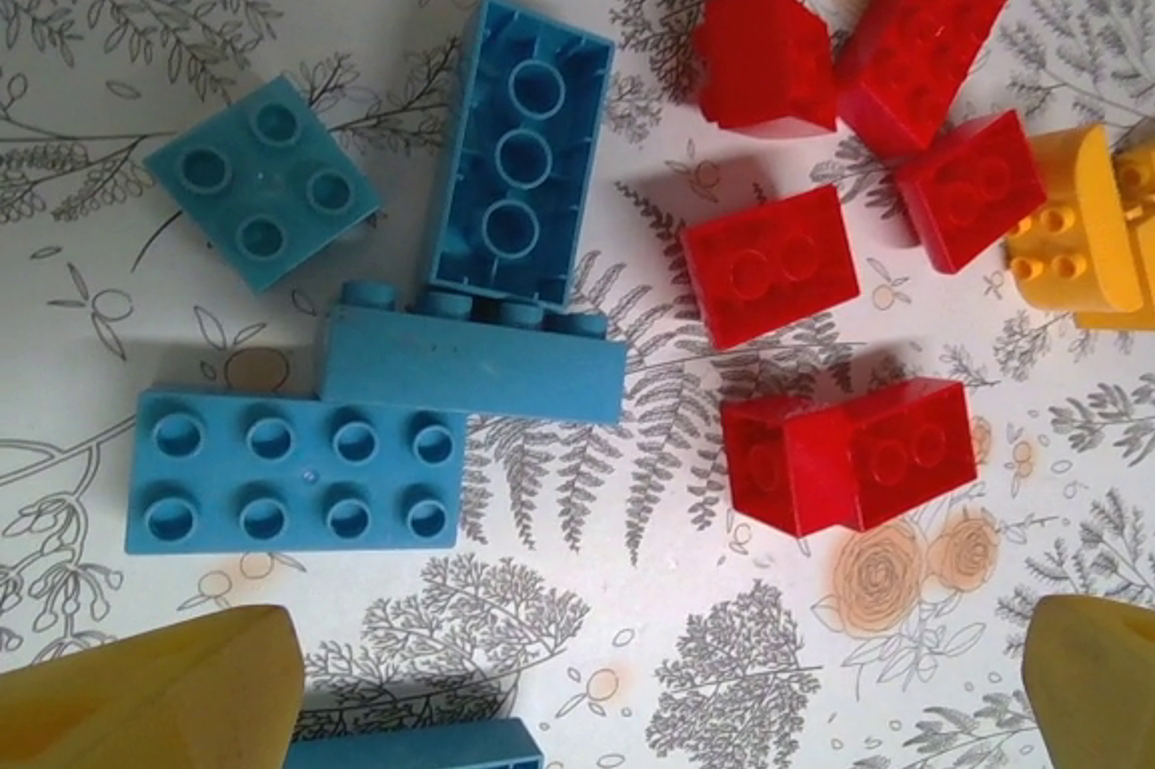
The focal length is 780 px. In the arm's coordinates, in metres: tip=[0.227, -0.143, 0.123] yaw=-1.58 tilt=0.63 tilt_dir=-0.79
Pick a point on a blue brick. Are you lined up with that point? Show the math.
Blue brick: at (261, 177)
Going straight down, the gripper lands at: (474, 497)
Offset right in the image ≈ -0.042 m
Offset up in the image ≈ 0.069 m
Image right, in the arm's axes = (cos(yaw), sin(yaw)) = (cos(-1.58), sin(-1.58)) = (-0.009, -1.000)
Image up, in the arm's axes = (-sin(yaw), cos(yaw)) = (1.000, -0.009)
Move = offset right · image right + offset up · image up = -0.042 · (-0.009, -1.000) + 0.069 · (1.000, -0.009) = (0.069, 0.041) m
Goal = tip + move = (0.227, -0.143) + (0.069, 0.041) = (0.296, -0.102) m
Distance to move = √(0.069² + 0.041²) = 0.080 m
Lined up (within 0.02 m)? 0.080 ≥ 0.02, so no
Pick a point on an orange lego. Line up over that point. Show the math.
Orange lego: at (1069, 249)
Going straight down, the gripper lands at: (474, 497)
Offset right in the image ≈ 0.192 m
Offset up in the image ≈ 0.061 m
Image right, in the arm's axes = (cos(yaw), sin(yaw)) = (cos(-1.58), sin(-1.58)) = (-0.009, -1.000)
Image up, in the arm's axes = (-sin(yaw), cos(yaw)) = (1.000, -0.009)
Move = offset right · image right + offset up · image up = 0.192 · (-0.009, -1.000) + 0.061 · (1.000, -0.009) = (0.059, -0.193) m
Goal = tip + move = (0.227, -0.143) + (0.059, -0.193) = (0.286, -0.336) m
Distance to move = √(0.059² + (-0.193)²) = 0.202 m
Already lined up (within 0.02 m)? 0.202 ≥ 0.02, so no
